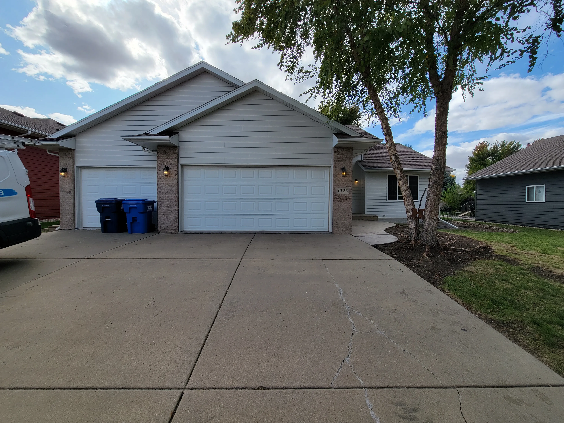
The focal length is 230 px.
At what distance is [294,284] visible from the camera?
12.2 feet

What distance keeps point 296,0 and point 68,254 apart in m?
8.09

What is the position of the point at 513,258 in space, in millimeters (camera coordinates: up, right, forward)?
(-1077, 5320, 5367)

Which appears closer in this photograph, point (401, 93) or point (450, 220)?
point (401, 93)

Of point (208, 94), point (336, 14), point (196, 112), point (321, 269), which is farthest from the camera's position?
point (208, 94)

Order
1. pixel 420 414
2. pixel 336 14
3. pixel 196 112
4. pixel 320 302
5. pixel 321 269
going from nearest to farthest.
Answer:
pixel 420 414 → pixel 320 302 → pixel 321 269 → pixel 336 14 → pixel 196 112

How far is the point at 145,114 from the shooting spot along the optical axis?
29.9ft

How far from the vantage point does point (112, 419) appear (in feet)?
4.91

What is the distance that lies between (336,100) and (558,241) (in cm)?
852

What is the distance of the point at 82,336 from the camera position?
7.77 ft

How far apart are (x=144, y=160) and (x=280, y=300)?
27.0 feet

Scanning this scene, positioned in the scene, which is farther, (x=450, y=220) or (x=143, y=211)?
(x=450, y=220)

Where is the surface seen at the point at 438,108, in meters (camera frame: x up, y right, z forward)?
(2.46, 3.72, 5.55)

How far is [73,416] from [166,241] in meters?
5.54

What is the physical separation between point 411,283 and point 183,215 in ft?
23.3

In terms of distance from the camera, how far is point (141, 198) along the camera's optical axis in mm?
8625

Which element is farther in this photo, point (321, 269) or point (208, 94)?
point (208, 94)

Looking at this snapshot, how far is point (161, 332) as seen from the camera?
244 cm

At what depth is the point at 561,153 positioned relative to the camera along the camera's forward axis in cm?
1141

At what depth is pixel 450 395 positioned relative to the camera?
1.71 metres

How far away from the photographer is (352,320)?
270 cm

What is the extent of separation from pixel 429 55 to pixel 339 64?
6.80 ft

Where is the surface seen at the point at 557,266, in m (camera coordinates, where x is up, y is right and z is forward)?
(-1.13, 5.69, 4.82)
